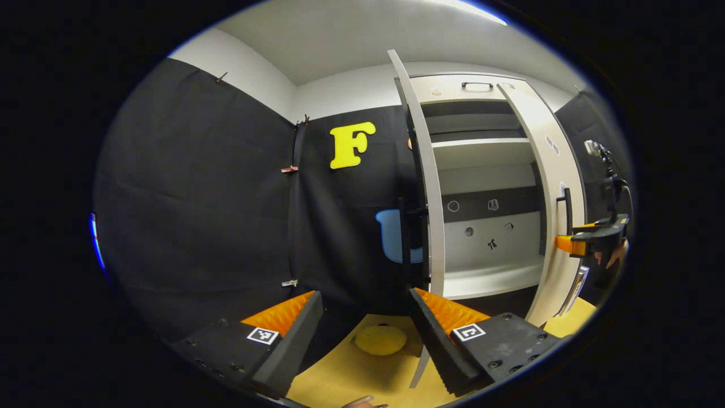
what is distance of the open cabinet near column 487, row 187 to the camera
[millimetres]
594
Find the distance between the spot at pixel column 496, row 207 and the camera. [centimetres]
57.3
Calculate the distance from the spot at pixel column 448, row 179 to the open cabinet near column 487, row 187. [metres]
0.171
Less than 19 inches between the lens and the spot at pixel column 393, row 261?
no
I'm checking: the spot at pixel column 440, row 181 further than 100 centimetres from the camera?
no
